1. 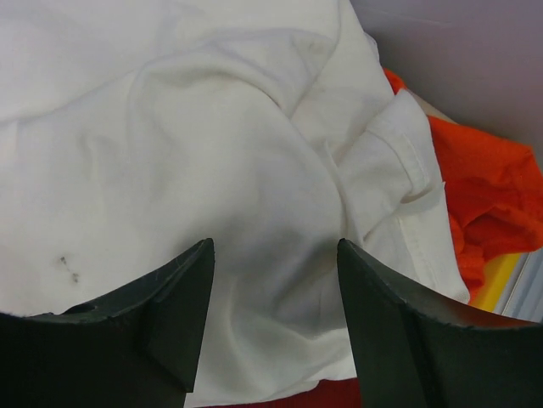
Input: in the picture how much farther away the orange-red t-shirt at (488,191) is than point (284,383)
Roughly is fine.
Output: 9 cm
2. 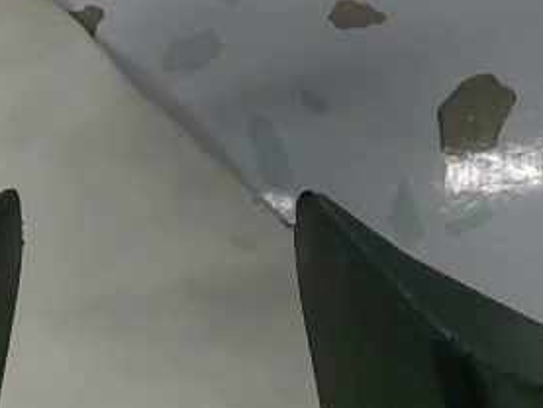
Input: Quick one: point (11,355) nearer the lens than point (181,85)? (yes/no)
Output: no
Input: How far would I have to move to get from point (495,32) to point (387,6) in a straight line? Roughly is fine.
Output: 2 cm
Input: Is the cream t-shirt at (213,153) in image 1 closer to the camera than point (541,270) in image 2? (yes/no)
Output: yes
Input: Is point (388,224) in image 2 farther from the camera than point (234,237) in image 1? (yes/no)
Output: yes
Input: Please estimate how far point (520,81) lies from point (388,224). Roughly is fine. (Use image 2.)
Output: 4 cm
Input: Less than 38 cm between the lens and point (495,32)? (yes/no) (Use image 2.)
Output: yes
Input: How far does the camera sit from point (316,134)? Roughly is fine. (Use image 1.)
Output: 18 cm
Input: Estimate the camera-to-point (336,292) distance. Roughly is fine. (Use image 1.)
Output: 16 cm
